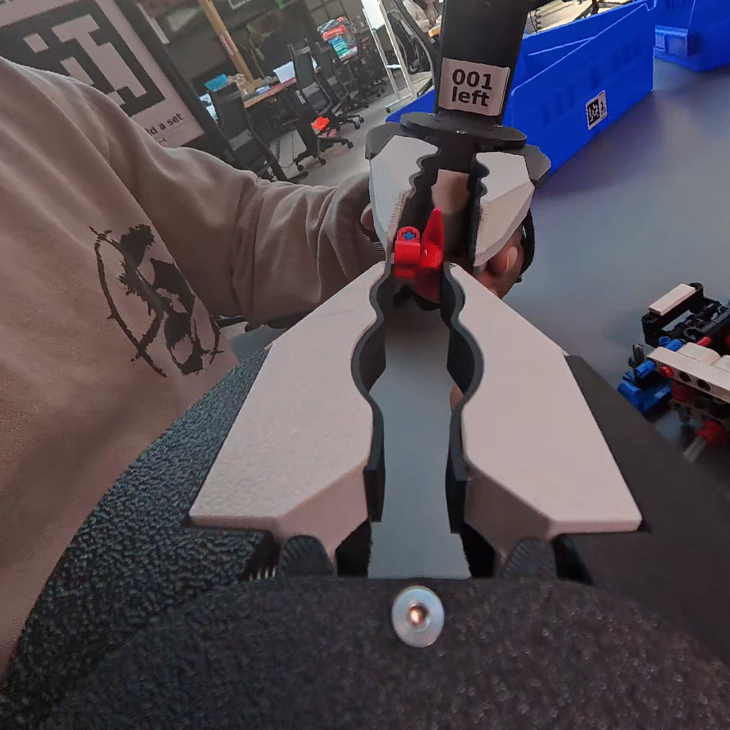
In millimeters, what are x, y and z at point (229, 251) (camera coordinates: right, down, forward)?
(-125, -115, 432)

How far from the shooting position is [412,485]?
24.1 centimetres

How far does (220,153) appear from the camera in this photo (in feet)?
2.495

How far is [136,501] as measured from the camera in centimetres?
7.3

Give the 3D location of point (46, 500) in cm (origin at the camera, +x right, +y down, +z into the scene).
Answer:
(-14.7, 6.0, 24.3)

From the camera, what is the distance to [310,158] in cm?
483.4

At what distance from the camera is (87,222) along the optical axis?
323 millimetres

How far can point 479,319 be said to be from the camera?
0.335 feet

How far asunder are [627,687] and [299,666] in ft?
0.109

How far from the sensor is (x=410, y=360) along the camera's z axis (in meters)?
0.318

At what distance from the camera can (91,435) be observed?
0.882 ft

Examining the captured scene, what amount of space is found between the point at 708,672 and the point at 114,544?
0.073 m

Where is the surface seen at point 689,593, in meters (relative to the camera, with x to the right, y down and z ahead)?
(0.041, 0.028, 0.055)

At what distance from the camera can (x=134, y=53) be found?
26.09 inches
